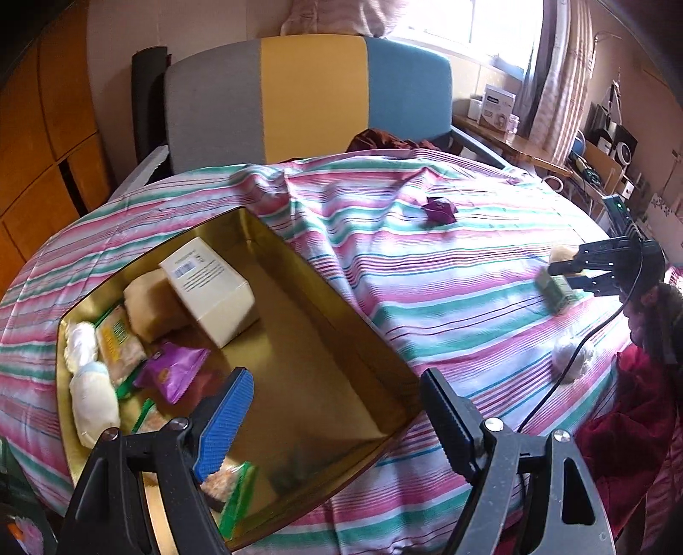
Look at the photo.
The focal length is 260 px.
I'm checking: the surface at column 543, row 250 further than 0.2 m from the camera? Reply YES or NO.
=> YES
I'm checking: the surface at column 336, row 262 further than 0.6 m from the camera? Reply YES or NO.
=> NO
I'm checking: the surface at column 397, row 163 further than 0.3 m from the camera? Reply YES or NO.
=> YES
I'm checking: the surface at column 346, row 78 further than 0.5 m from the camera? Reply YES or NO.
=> YES
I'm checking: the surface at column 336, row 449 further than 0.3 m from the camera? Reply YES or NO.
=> NO
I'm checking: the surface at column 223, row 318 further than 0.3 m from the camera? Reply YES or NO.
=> NO
